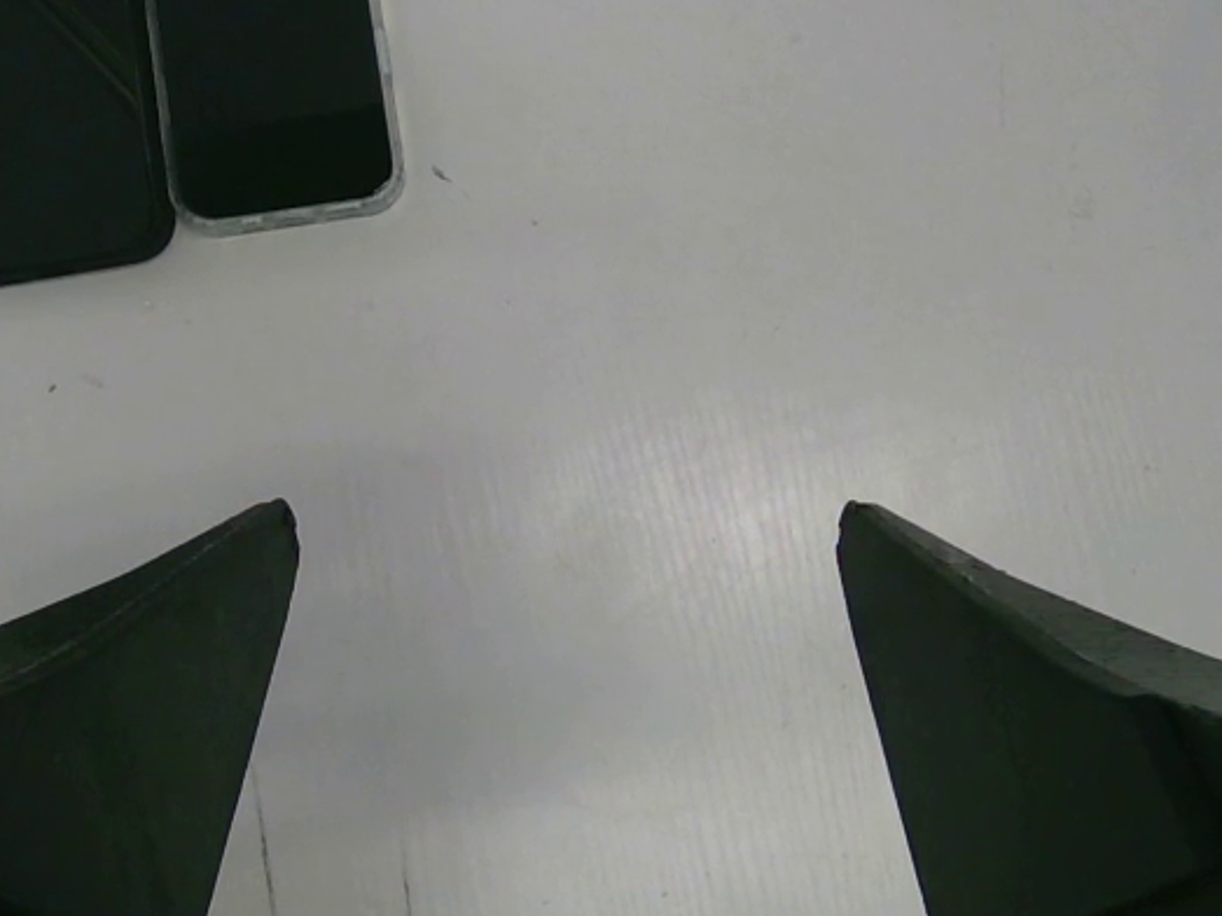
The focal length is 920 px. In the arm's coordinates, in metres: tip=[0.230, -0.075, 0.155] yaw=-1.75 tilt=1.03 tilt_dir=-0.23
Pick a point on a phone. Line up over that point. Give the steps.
Phone: at (33, 106)
Going straight down, the gripper lands at: (535, 537)
Gap right in the picture ≈ -0.161 m
Gap up in the picture ≈ 0.137 m
Picture right, in the arm's axes = (cos(yaw), sin(yaw)) = (cos(-1.75), sin(-1.75)) = (-0.178, -0.984)
Picture up, in the arm's axes = (-sin(yaw), cos(yaw)) = (0.984, -0.178)
Move = gap right × picture right + gap up × picture up = -0.161 × (-0.178, -0.984) + 0.137 × (0.984, -0.178) = (0.163, 0.134) m
Goal = tip + move = (0.230, -0.075) + (0.163, 0.134) = (0.393, 0.059) m
Length of the move = √(0.163² + 0.134²) = 0.211 m
Lined up before the move (within 0.02 m)? 0.211 ≥ 0.02, so no
